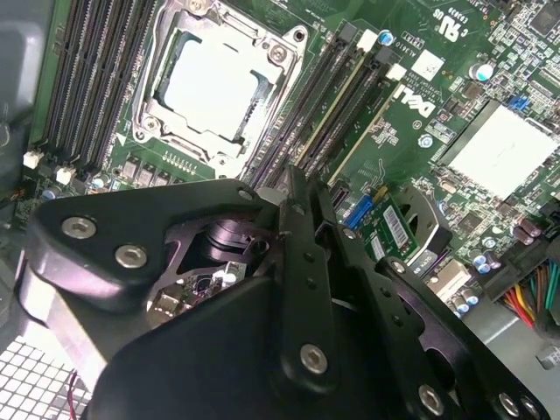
The spot at (388,299) has a depth from the camera of 3.7 inches.
Along the camera's viewing axis, the spot at (160,295) is 10.0 inches out.
The spot at (528,385) sits 8.0 inches from the camera.
In the depth comparison of the spot at (318,228) and the spot at (471,143), the closer one is the spot at (318,228).
The real-world distance between the spot at (439,73) and the spot at (171,195) is approximately 6.3 inches.
Of the two, the spot at (439,73) and the spot at (171,195), the farther is the spot at (439,73).
A straight line from the spot at (160,295) to the spot at (318,228) would be 6.6 inches long.
